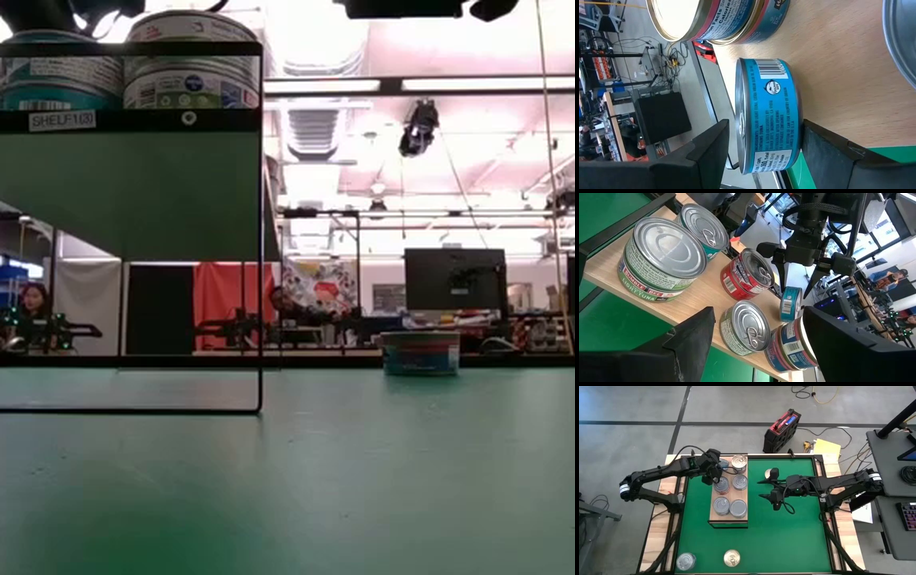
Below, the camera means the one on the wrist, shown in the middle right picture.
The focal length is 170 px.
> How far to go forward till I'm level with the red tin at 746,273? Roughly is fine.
19 centimetres
